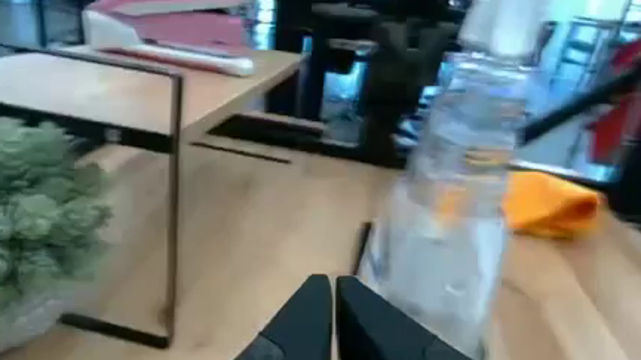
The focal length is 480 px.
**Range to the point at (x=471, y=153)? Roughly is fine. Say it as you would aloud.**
two hundred twenty millimetres

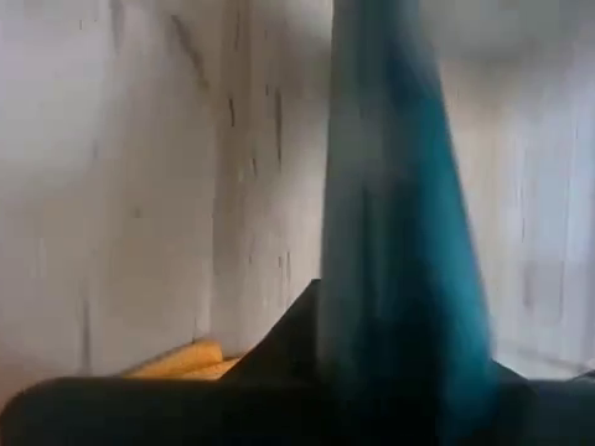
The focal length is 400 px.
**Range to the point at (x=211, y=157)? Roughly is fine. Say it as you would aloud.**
one hundred fifty-nine millimetres

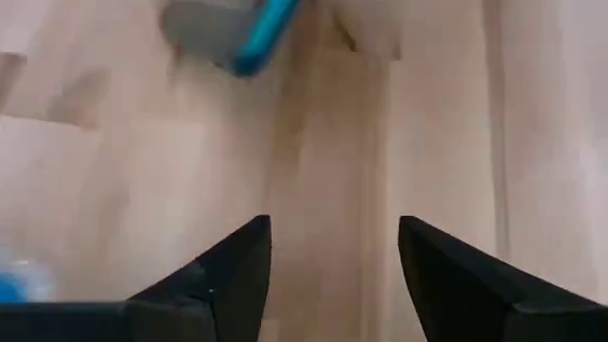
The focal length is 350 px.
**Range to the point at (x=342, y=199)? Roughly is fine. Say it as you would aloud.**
one hundred fifty-three millimetres

